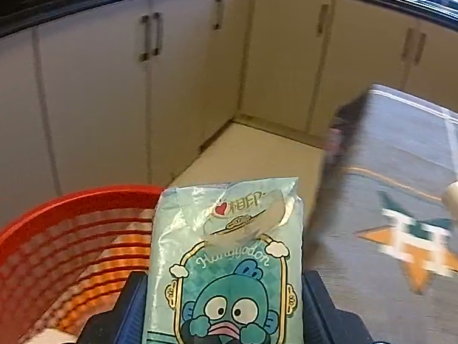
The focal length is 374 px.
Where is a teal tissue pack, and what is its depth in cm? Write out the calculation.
Position in the image: (228, 302)
Edge pixels: (147, 303), (300, 298)
Size in the image = √((300 - 147)² + (303 - 298)²) = 153 px
Actual size ≈ 4.6 cm
Depth = focal length × actual size / size in the image = 374 × 4.6 / 153 = 11.2 cm
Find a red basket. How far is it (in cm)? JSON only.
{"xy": [34, 266], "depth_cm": 25.1}
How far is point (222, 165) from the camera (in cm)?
158.4
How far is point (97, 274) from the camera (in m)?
0.291
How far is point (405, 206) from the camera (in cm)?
30.7
